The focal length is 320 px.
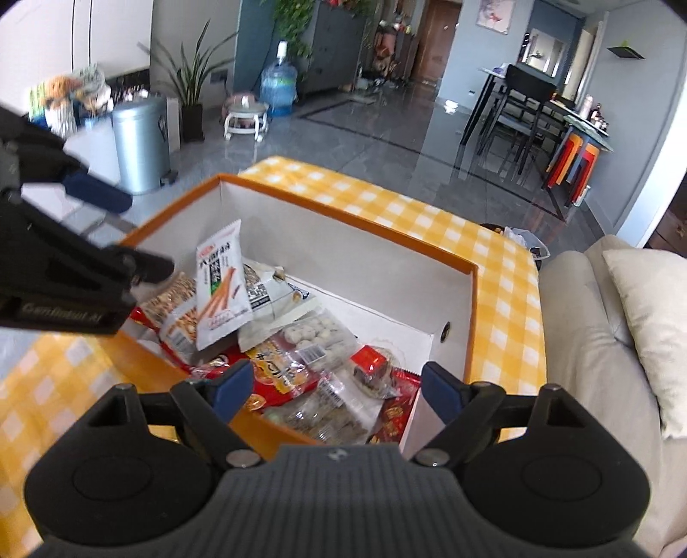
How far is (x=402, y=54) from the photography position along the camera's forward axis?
406.9 cm

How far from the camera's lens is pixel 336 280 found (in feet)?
1.178

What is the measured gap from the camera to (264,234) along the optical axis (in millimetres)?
354

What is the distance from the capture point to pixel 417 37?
402.8 cm

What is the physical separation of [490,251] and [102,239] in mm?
1199

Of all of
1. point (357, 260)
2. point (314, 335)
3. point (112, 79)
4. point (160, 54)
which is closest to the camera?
point (314, 335)

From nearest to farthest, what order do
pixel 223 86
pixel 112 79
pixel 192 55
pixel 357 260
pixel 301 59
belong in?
pixel 357 260
pixel 112 79
pixel 192 55
pixel 223 86
pixel 301 59

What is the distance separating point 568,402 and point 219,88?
7.893 feet

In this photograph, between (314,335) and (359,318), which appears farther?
(359,318)

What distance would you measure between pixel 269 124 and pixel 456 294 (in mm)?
2044

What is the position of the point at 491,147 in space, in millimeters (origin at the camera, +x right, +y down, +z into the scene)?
(1439, -1341, 2592)

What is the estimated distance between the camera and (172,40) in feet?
3.922

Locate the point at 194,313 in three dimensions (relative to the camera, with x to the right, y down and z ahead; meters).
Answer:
(-0.133, 0.022, 0.275)

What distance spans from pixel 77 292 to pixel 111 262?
2.7cm

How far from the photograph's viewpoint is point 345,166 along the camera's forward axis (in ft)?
5.323

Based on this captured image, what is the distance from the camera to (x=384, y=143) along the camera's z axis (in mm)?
1997

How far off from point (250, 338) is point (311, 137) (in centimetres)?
187.1

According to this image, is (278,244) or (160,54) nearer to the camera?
(278,244)

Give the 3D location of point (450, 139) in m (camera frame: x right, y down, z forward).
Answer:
(0.958, -1.295, 2.453)

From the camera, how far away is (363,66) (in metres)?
3.346

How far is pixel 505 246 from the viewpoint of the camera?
54.1 cm

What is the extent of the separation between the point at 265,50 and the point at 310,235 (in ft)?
8.181

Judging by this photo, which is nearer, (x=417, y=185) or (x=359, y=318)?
(x=359, y=318)
